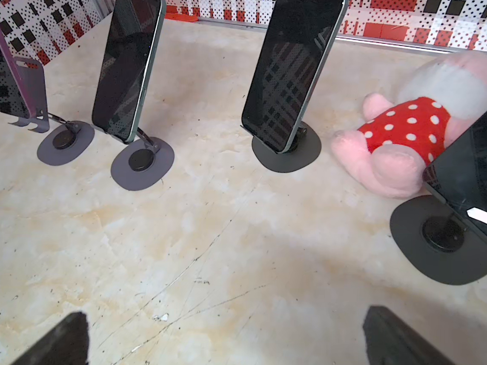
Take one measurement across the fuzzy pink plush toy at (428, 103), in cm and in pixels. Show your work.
Actual size ≈ 16.2 cm
Opposite edges: (359, 181), (474, 52)
Size in pixels = √((474 − 359)² + (181 − 52)²) = 173 px
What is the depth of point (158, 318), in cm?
26.8
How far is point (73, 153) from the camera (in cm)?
41.7
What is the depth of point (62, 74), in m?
0.553
